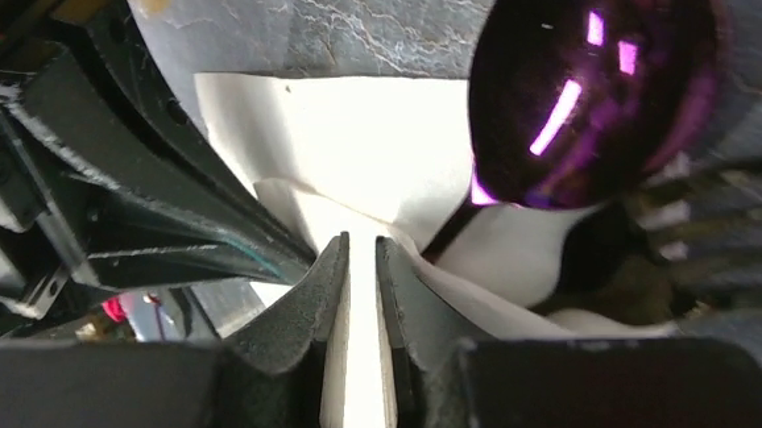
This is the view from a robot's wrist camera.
Looking at the image, is the shiny purple spoon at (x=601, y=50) situated on the gripper's left or right?
=> right
How much lateral travel brings the tool tip in line with the dark fork, in cm?
=> right: 4.9
